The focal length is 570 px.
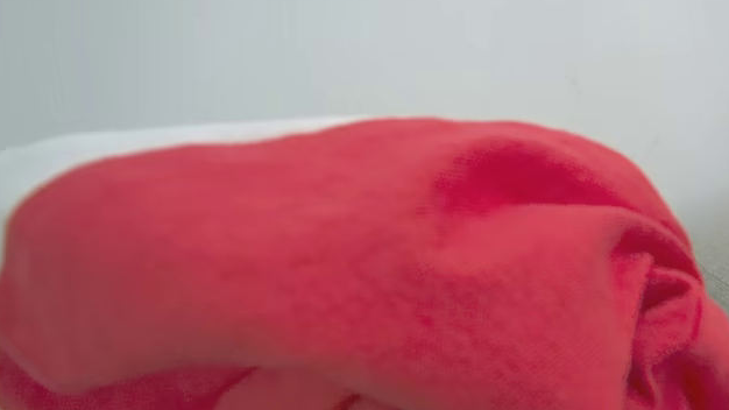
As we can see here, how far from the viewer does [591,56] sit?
0.642m

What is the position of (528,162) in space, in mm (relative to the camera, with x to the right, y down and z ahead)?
(26, -7, 90)

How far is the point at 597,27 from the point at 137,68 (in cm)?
46.8

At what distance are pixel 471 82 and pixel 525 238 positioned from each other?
56.2 centimetres

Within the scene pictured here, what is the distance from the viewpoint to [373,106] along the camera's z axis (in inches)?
23.52

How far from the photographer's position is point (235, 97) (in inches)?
21.92

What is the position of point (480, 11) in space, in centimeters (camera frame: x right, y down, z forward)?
(11.9, -19.8, 58.5)

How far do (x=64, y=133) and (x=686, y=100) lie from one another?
0.704 meters

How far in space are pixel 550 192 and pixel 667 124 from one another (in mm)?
743

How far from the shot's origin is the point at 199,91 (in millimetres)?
547

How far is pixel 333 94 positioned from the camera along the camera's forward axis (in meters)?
0.581

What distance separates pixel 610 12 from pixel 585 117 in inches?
4.86

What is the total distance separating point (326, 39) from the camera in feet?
1.827

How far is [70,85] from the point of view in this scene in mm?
518

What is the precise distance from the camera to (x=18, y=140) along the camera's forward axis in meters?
0.523

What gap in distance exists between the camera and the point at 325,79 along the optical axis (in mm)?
572

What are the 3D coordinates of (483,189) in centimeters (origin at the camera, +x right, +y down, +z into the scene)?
(1.9, -0.2, 8.8)
